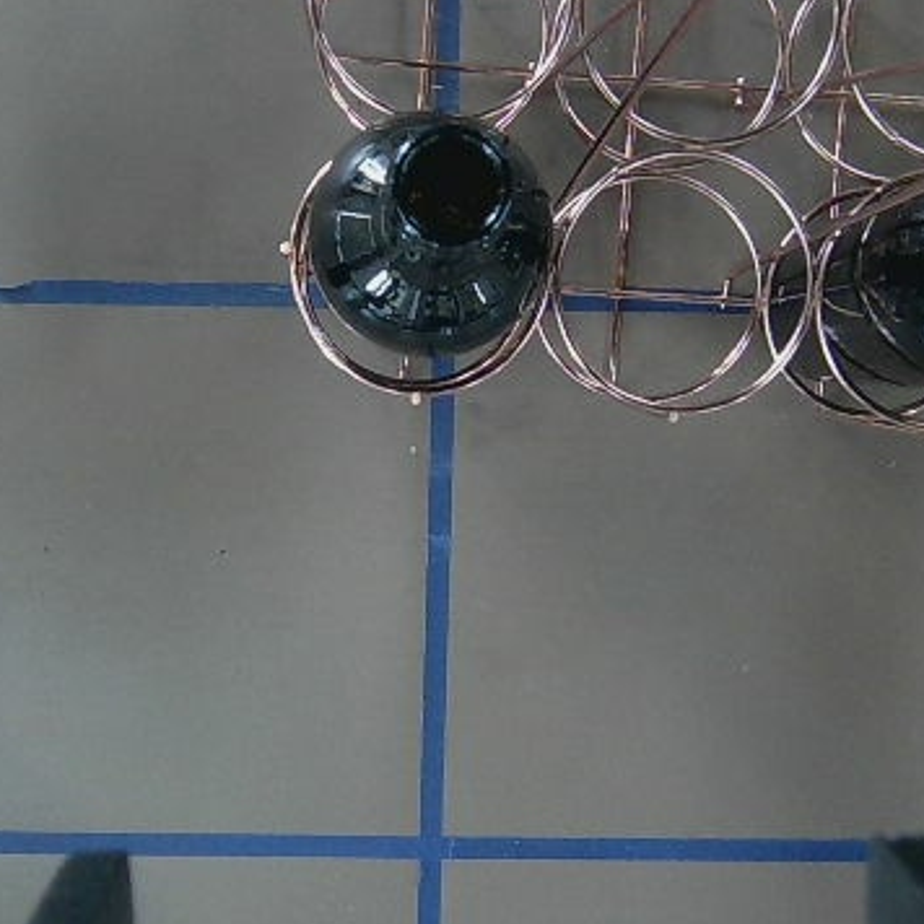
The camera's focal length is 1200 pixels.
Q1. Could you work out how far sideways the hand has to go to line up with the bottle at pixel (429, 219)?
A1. 0.7 cm to the left

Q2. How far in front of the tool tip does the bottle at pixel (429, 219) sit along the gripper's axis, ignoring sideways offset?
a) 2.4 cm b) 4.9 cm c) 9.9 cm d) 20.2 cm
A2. c

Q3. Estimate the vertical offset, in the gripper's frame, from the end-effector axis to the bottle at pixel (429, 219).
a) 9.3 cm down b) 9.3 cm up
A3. b

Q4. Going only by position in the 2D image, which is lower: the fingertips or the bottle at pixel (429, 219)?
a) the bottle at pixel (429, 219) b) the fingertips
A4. b

